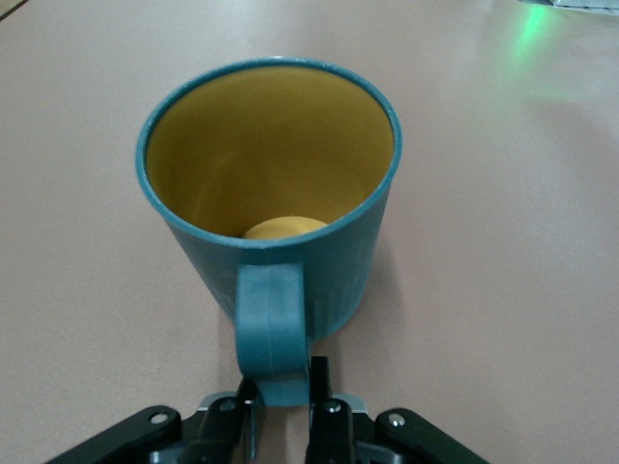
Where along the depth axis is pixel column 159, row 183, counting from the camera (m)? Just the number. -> 0.114
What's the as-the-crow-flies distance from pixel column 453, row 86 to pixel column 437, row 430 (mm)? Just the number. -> 356
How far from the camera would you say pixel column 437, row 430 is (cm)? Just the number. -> 10.5
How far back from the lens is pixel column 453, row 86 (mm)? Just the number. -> 376
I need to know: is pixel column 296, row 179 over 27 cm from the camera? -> Nope
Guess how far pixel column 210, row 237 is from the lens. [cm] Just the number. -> 9.2
